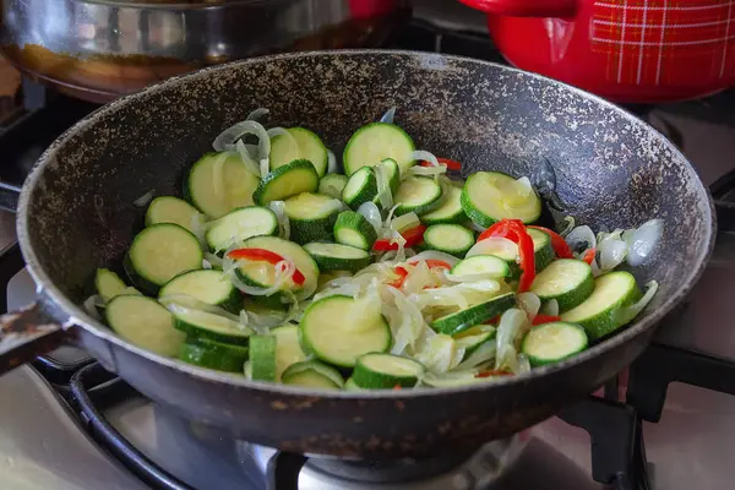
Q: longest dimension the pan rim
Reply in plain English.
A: Around 293 millimetres long.
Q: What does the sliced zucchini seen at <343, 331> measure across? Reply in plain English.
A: 44 millimetres wide.
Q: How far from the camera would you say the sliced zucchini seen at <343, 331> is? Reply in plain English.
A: Roughly 658 millimetres from the viewpoint.
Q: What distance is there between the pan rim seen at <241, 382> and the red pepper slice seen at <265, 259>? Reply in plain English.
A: Roughly 165 millimetres in a straight line.
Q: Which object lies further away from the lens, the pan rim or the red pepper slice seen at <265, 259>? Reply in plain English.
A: The red pepper slice is more distant.
